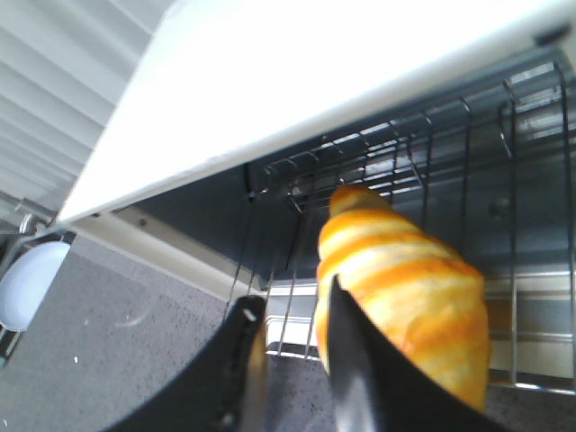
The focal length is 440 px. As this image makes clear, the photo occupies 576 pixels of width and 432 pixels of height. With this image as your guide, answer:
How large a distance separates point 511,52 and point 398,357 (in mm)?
66

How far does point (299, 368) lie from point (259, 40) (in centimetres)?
26.0

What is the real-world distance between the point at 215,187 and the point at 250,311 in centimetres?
24.2

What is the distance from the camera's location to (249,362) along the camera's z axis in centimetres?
9.4

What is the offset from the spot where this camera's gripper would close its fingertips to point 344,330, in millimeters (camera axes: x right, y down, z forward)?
(9, -6, -25)

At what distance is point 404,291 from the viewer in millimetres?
174

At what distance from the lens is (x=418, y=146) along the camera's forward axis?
32.2 centimetres

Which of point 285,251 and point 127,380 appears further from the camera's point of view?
point 127,380

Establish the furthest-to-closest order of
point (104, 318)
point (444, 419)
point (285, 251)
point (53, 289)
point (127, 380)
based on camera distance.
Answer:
point (53, 289) > point (104, 318) > point (127, 380) > point (285, 251) > point (444, 419)

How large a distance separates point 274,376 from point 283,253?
0.100 m

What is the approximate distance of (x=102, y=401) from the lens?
534 mm

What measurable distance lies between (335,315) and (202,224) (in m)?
0.235

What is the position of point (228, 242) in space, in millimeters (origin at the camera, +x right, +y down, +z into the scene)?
(-43, 28, 337)

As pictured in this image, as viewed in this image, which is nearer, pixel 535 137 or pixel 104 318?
pixel 535 137

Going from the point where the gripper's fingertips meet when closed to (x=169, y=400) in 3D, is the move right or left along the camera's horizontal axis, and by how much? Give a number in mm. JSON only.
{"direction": "left", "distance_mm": 21}

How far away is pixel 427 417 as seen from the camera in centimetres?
6.3

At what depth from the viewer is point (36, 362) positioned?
746 millimetres

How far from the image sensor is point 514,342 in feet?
0.696

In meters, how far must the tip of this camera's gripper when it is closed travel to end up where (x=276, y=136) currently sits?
0.056

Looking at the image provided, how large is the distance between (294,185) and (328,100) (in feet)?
0.822

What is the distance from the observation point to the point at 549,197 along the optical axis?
0.249 meters

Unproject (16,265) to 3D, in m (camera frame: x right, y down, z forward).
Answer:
(-0.618, 0.139, 1.029)

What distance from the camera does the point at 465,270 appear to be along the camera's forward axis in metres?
0.179

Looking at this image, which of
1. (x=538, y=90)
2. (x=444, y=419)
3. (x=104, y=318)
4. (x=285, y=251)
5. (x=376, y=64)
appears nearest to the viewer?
(x=444, y=419)

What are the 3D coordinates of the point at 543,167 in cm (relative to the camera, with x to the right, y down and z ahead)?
(15.1, -2.2, 26.2)

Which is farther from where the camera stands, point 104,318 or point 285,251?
point 104,318

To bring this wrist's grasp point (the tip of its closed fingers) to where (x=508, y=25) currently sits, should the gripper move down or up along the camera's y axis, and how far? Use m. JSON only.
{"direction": "up", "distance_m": 0.068}
